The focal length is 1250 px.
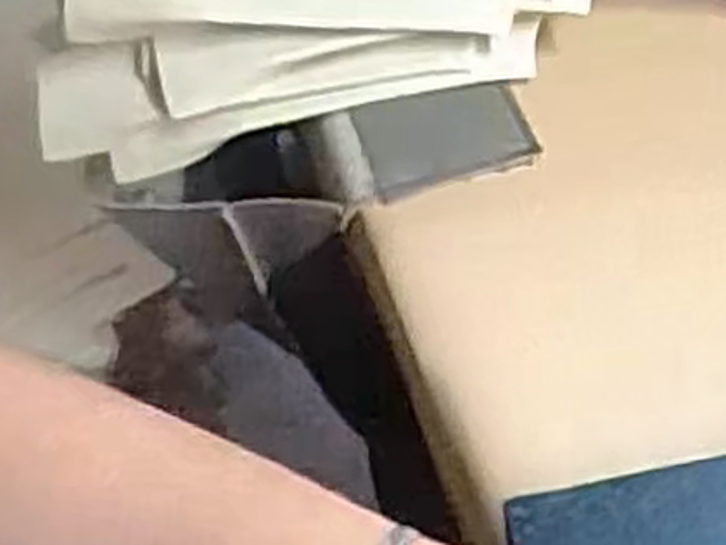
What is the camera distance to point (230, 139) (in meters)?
0.479

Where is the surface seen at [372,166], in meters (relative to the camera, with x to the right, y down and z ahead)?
(0.004, -0.039, 0.463)

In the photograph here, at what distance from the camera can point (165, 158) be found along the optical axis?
1.578 feet

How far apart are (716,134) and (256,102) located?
172mm

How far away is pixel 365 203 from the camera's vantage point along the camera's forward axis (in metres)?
0.449

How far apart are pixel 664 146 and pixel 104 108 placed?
20.8 cm

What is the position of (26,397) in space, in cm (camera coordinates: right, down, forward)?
(-7.7, 2.9, 29.7)

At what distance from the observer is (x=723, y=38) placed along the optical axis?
480mm

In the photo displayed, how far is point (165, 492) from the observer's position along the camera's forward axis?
28.4cm

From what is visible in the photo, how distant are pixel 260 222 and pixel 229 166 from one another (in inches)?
1.10

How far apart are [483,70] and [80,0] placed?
14.9 cm

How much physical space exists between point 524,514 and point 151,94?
230 mm

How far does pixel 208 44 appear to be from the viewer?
0.473 metres

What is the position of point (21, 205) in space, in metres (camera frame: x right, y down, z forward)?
(-0.171, -0.034, 0.655)

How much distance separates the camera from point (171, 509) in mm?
282

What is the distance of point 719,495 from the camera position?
13.43 inches

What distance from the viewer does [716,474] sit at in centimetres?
34.5
